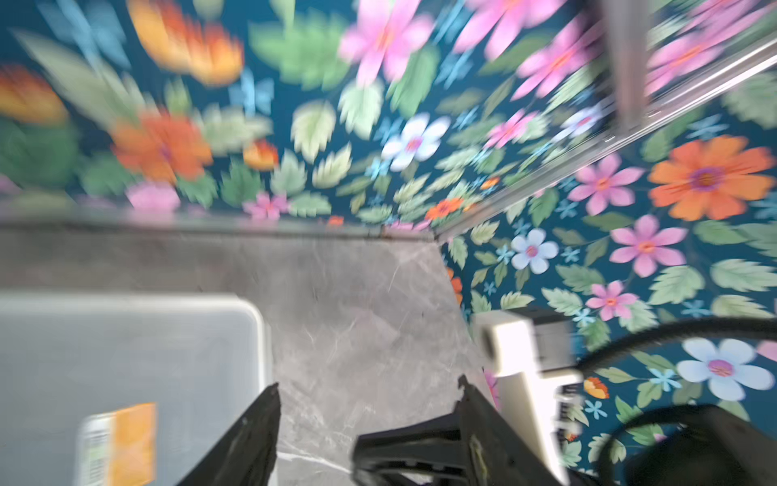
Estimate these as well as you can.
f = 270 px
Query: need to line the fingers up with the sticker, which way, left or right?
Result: Left.
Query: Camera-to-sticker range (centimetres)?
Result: 20.8 cm.
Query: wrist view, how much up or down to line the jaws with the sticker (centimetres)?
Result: 12.9 cm down.
